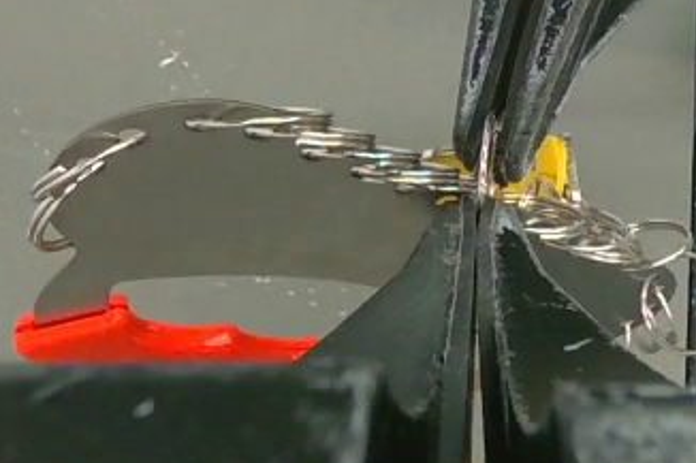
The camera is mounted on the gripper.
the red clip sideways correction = Left by 0.069 metres.
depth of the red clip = 0.156 metres.
